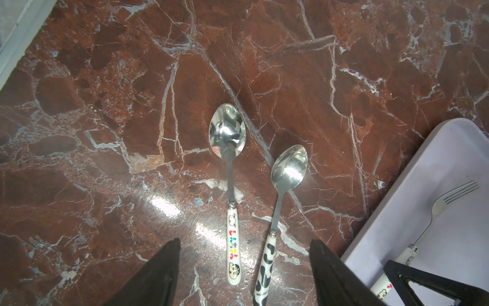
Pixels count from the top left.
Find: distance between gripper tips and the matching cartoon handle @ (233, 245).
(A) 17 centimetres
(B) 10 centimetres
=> (B)
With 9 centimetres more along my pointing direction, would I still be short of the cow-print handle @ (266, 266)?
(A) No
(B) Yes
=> (A)
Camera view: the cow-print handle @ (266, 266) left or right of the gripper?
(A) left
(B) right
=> (B)
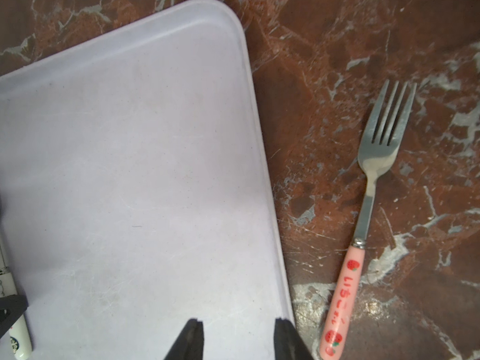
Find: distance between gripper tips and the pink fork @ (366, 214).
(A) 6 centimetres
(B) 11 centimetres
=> (B)
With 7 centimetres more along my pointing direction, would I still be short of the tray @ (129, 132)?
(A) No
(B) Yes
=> (B)
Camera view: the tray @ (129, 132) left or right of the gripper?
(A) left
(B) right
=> (A)
